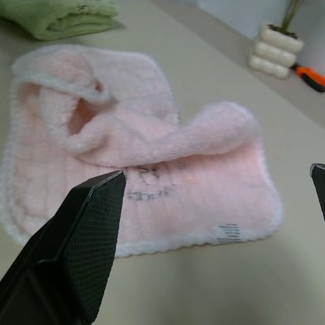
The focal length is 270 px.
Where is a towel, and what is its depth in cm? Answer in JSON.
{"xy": [134, 170], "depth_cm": 22.7}
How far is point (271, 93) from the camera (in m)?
0.48
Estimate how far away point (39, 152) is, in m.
0.22
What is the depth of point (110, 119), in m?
0.21
